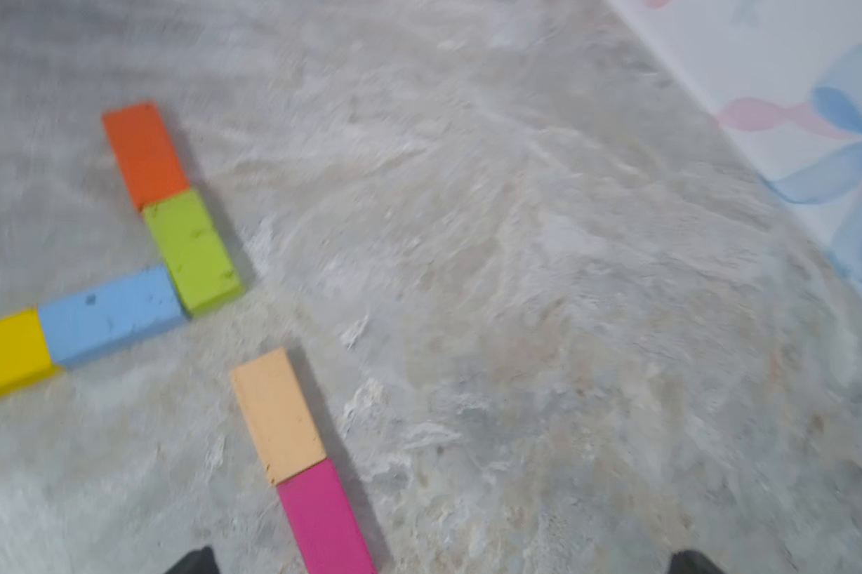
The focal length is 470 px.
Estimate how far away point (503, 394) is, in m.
0.286
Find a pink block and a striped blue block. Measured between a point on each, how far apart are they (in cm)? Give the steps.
Pink block: pixel (329, 538), depth ≈ 23.0 cm
Striped blue block: pixel (128, 310), depth ≈ 24.0 cm
Gap across the image ≈ 14.7 cm
Depth gap = 24.0 - 23.0 = 1.0 cm
Distance = √(gap across the image² + depth gap²) = √(14.7² + 1.0²) = 14.7 cm
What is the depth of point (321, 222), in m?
0.292
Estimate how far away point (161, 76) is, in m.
0.298
